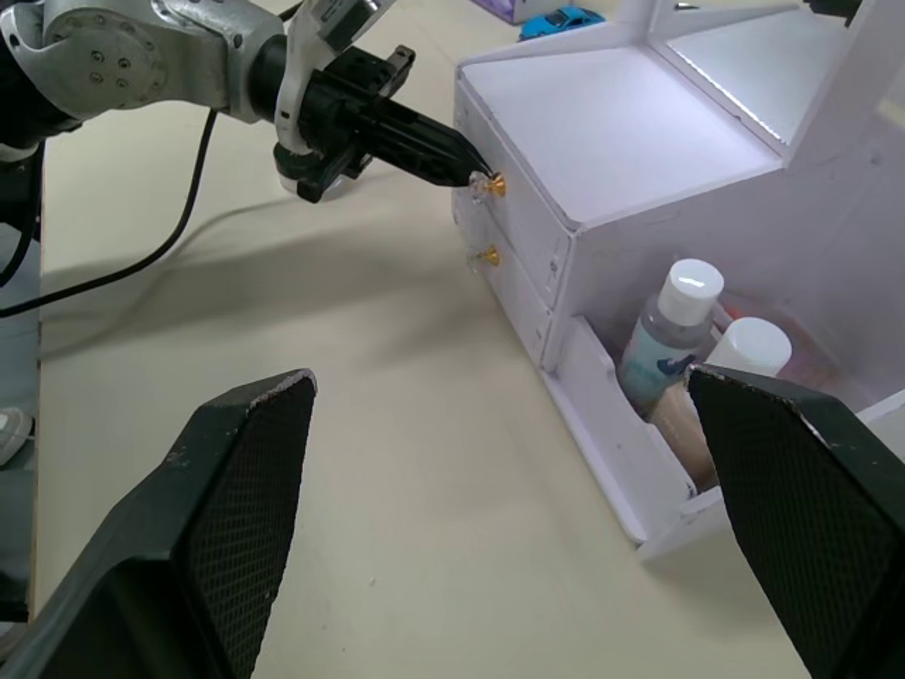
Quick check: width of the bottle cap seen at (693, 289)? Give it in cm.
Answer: 2.1 cm
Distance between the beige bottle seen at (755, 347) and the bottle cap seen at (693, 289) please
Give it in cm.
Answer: 3.6 cm
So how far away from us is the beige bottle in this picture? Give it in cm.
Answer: 20.9 cm
